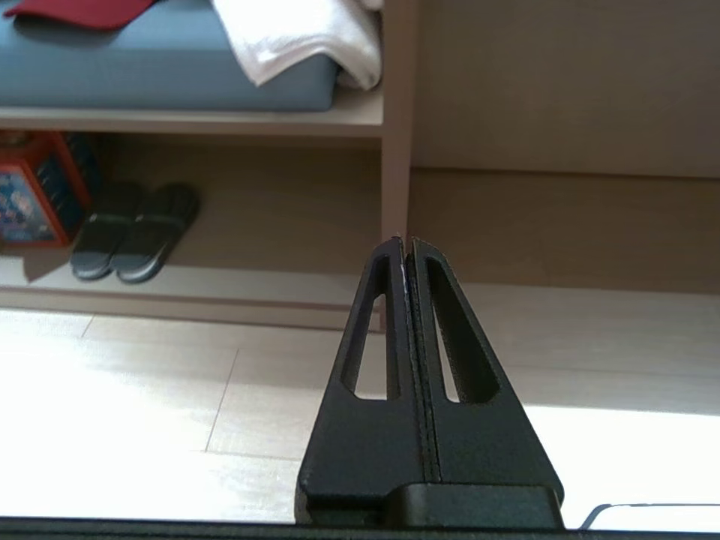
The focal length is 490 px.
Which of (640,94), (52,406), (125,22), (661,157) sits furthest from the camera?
(661,157)

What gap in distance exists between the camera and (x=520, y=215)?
1118mm

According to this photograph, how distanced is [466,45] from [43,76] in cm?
78.5

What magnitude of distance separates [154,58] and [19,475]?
66.1 centimetres

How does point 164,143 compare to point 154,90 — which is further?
point 164,143

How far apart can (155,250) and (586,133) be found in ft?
3.240

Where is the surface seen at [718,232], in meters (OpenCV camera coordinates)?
(0.786, -0.081, 1.060)

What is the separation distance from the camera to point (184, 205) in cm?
103.5

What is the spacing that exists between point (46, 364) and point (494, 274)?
873mm

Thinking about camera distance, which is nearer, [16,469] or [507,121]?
[16,469]

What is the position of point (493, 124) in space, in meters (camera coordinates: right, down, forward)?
(0.316, -0.343, 1.156)

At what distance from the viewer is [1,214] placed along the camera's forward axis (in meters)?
0.939

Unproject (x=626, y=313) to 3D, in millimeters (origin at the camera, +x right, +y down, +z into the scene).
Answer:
(508, 83, 926)

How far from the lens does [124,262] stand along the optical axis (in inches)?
36.20

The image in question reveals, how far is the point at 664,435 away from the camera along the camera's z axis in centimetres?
76.3

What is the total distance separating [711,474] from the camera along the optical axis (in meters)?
0.719

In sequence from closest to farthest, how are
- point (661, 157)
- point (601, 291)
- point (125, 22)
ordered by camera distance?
point (125, 22), point (601, 291), point (661, 157)

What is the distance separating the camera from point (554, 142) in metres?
1.172

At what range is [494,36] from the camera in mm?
1018

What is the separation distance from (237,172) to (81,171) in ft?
1.058

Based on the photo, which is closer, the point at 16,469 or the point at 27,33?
the point at 27,33

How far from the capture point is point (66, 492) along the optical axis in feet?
2.415

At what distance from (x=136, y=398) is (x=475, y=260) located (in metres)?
0.701
